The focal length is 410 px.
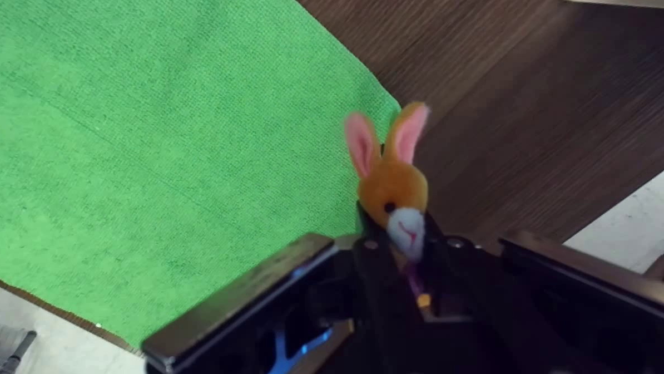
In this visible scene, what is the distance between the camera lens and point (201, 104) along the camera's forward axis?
0.863 feet

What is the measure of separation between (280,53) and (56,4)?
12.9 centimetres

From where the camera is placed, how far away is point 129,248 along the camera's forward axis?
310mm

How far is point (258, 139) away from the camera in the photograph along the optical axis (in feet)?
0.907

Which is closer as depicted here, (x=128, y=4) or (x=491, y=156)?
(x=128, y=4)

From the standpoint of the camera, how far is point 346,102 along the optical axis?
269 millimetres

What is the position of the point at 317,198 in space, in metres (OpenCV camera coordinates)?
(-0.011, 0.009, 0.301)

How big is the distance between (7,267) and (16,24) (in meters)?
0.184

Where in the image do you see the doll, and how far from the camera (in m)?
(394,190), 0.151 m

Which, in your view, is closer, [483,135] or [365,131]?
[365,131]

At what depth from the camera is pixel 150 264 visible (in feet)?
1.041

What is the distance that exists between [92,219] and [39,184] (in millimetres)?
40

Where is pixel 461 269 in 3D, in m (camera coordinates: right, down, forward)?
(0.035, 0.023, 0.112)

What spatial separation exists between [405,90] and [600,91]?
136 millimetres

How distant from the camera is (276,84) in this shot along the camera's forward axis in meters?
0.261

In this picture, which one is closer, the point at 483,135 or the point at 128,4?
the point at 128,4

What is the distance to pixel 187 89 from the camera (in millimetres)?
258

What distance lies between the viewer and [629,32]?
10.40 inches
